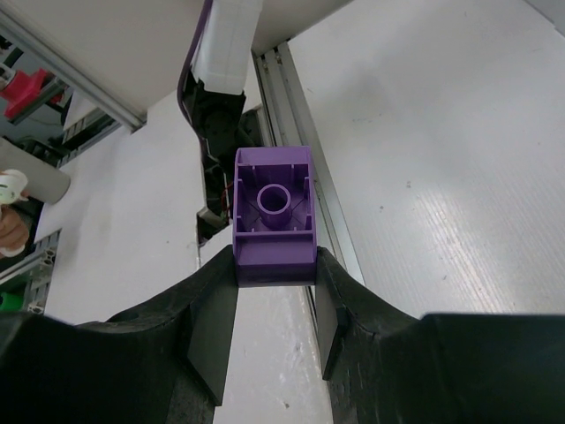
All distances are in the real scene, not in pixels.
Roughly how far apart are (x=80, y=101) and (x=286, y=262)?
1.12m

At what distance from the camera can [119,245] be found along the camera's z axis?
0.60 m

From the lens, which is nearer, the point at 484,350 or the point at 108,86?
the point at 484,350

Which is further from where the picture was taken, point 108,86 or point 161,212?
point 108,86

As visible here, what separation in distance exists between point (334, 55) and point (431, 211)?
0.33 metres

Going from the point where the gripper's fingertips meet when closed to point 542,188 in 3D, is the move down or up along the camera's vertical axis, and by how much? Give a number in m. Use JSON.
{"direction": "up", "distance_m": 0.039}

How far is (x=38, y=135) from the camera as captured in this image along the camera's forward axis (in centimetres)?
225.4

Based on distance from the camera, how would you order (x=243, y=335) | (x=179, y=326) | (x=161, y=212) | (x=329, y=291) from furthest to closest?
1. (x=161, y=212)
2. (x=243, y=335)
3. (x=329, y=291)
4. (x=179, y=326)

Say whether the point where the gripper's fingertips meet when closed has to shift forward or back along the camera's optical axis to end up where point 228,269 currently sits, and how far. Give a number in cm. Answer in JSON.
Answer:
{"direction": "back", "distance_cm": 3.1}

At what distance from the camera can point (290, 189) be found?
15.1 centimetres

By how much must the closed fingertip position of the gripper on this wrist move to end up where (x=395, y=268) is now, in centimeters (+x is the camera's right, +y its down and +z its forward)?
(11.5, 4.2, 21.1)

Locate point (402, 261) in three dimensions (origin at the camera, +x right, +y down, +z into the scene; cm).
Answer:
(11.6, 5.4, 35.9)

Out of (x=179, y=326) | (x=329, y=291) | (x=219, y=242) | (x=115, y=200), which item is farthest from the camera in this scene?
(x=115, y=200)

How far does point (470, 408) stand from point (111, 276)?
24.90 inches

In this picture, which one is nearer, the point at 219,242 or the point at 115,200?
the point at 219,242

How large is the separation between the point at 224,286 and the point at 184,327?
3.9cm

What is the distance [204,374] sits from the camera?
0.283ft

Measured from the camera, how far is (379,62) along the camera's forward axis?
503 mm

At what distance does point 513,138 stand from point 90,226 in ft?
2.31

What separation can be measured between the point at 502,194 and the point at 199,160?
0.45m

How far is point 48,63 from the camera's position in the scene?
60.8cm

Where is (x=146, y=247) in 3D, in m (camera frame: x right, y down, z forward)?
(-0.235, 0.062, 0.563)

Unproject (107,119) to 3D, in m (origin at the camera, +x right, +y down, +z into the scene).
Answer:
(-0.464, -0.228, 0.871)

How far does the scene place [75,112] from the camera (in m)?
0.98

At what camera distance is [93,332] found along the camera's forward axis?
43mm

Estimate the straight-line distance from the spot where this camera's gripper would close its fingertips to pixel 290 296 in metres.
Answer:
0.26

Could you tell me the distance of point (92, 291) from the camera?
578mm
